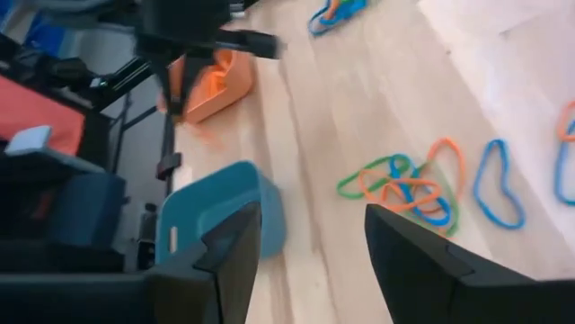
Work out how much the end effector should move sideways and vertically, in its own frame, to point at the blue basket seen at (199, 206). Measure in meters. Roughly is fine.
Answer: 0.13 m left, then 0.13 m down
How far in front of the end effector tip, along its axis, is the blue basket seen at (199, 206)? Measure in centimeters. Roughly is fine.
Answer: 25 cm
